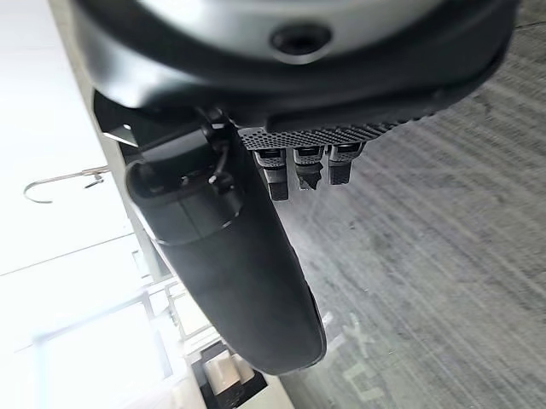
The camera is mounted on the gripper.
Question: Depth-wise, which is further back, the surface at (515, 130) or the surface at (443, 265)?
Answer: When the surface at (515, 130) and the surface at (443, 265) are compared by camera distance, the farther is the surface at (443, 265).

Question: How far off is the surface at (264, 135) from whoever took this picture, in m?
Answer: The estimated depth of the surface at (264, 135) from the camera is 0.084 m.

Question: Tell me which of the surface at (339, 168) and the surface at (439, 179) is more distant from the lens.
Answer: Given the surface at (339, 168) and the surface at (439, 179), the farther one from the lens is the surface at (439, 179).

